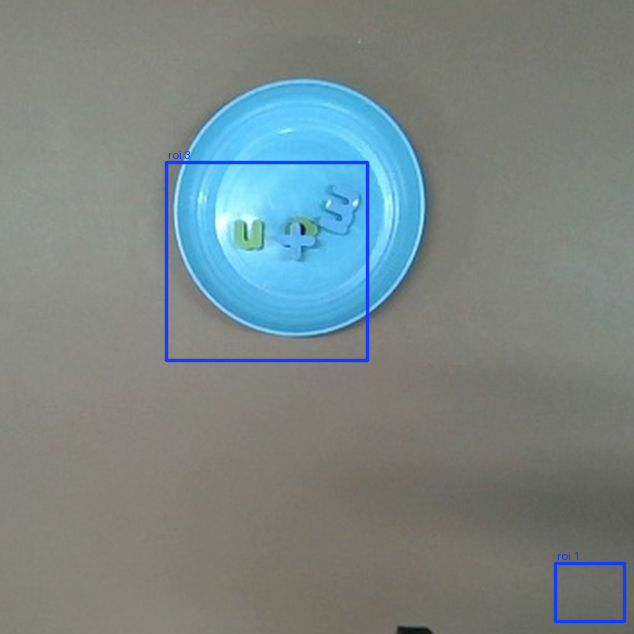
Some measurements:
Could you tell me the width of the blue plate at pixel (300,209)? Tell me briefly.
Somewhere near 20 cm.
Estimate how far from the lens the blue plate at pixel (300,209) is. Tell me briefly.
Depth: 57 cm.
